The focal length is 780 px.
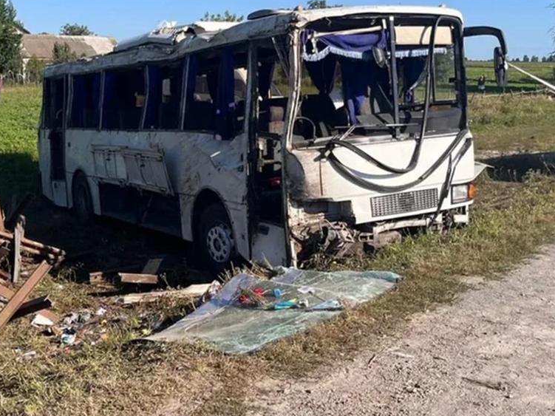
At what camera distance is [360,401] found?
452 cm

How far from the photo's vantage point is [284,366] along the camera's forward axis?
5.00 m

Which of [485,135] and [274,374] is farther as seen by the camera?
[485,135]

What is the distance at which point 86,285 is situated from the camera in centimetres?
899

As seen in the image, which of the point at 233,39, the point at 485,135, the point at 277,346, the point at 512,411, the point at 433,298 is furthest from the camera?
the point at 485,135

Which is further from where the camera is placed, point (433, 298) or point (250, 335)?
point (433, 298)

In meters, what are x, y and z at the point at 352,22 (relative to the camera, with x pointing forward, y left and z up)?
(7.45, -0.72, 1.78)

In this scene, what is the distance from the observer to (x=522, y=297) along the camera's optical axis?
660 centimetres

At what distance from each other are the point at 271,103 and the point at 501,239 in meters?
2.89

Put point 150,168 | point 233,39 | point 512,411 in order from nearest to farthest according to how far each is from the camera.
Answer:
1. point 512,411
2. point 233,39
3. point 150,168

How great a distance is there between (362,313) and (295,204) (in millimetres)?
1679

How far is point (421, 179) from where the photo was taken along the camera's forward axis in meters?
8.00

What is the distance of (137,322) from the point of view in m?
6.45

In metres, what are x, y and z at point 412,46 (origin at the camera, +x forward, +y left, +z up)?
(7.95, -1.37, 1.65)

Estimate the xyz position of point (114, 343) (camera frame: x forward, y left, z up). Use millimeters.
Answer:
(5575, 1173, -970)

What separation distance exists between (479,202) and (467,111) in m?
3.69

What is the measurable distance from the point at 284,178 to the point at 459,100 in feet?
7.92

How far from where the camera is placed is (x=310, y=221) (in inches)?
295

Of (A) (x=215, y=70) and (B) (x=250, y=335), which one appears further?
(A) (x=215, y=70)

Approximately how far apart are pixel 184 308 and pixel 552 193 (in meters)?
6.95

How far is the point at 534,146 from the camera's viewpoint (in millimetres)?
21702

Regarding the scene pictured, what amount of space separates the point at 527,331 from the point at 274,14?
3748 mm

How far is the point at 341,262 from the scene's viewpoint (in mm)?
7624
